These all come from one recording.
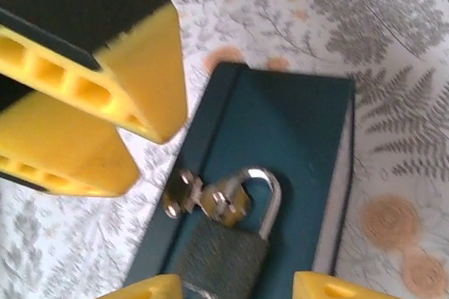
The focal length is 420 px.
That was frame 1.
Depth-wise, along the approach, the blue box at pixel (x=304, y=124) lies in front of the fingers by 4.4 inches.
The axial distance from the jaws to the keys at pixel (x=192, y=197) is 3.5 inches.
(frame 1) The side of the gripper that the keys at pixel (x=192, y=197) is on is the left.
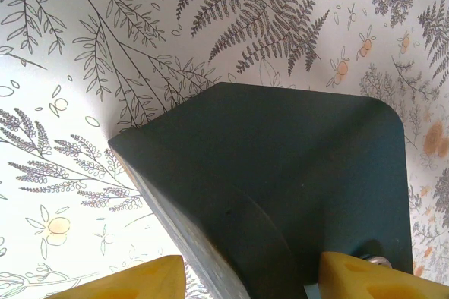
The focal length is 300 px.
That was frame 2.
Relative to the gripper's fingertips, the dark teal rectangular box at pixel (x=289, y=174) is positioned 0.4 inches right, 1.2 inches up and 0.2 inches forward.
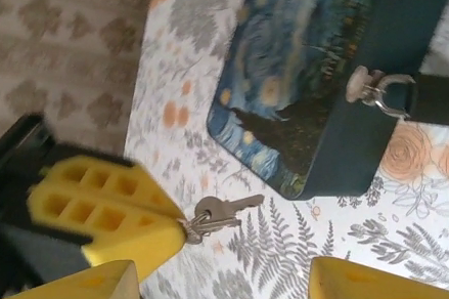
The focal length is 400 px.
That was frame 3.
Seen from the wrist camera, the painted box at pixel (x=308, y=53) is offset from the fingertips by 2.3 inches right.
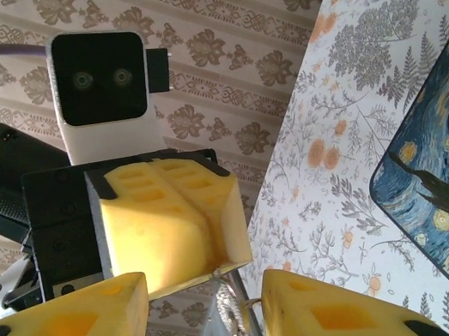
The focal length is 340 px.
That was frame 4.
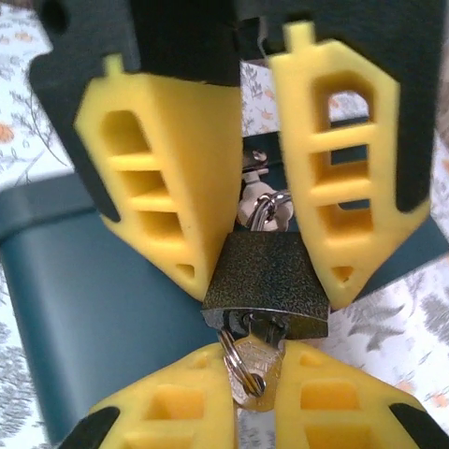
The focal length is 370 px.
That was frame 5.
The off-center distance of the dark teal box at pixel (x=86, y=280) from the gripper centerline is 1.9 inches left.
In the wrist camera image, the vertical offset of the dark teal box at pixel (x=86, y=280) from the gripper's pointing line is 0.5 inches up.
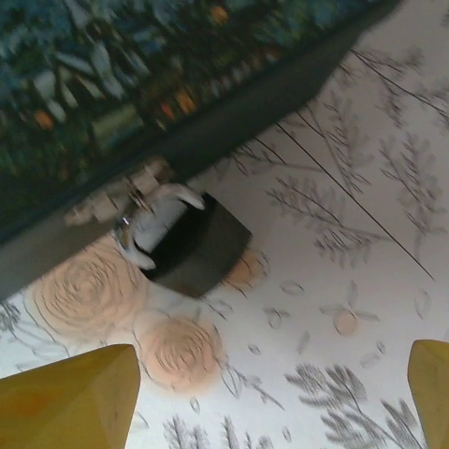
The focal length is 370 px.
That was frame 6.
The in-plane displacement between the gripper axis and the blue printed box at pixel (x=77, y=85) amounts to 1.4 inches left and 2.6 inches up.
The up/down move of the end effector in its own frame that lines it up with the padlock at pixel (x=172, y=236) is 0.8 inches up.
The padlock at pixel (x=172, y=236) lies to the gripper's left.
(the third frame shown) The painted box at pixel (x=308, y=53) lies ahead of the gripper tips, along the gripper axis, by 7.4 inches.
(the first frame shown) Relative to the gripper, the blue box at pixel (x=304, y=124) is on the right.
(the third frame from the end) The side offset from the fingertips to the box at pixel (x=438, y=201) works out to 4.9 inches right.
